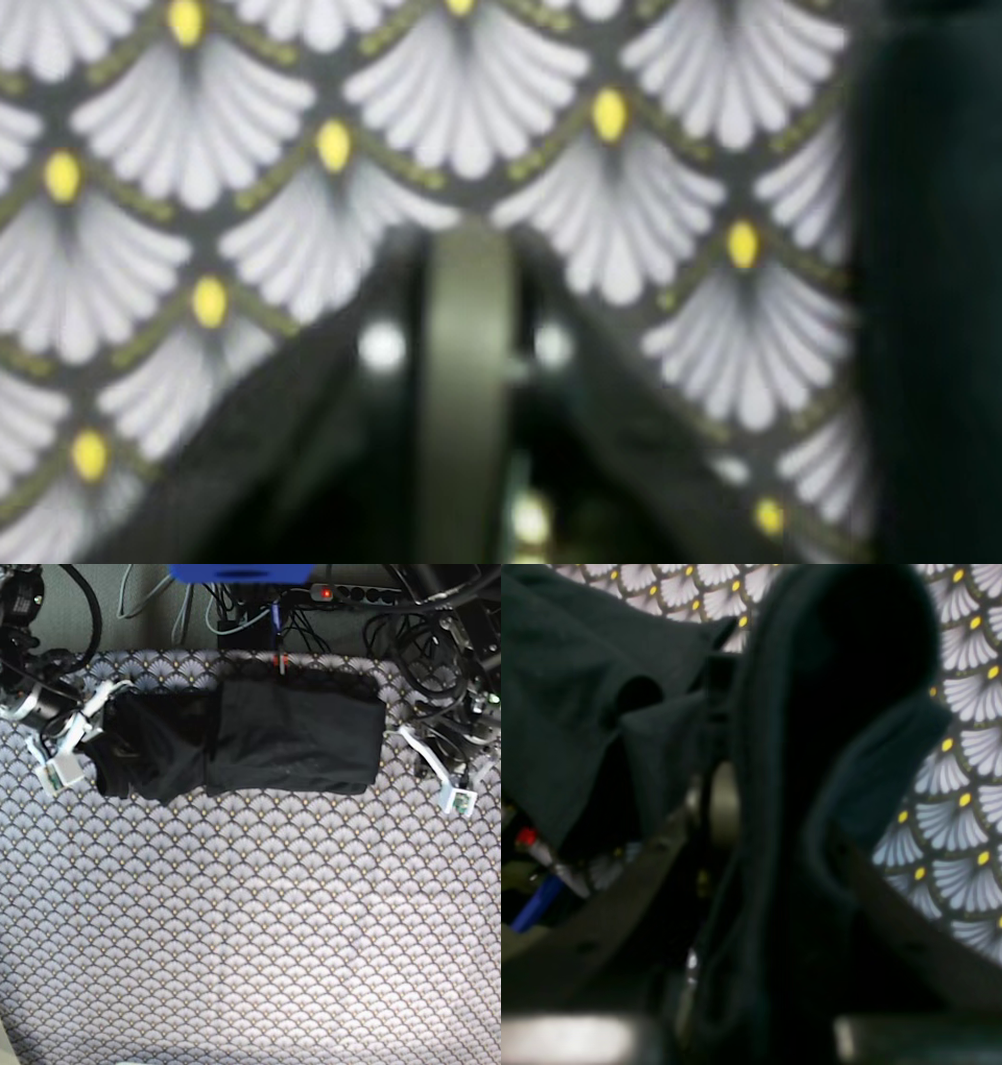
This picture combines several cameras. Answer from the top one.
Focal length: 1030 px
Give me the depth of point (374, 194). 0.134 m
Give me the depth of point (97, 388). 0.132 m
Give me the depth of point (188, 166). 0.133 m
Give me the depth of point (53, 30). 0.132 m
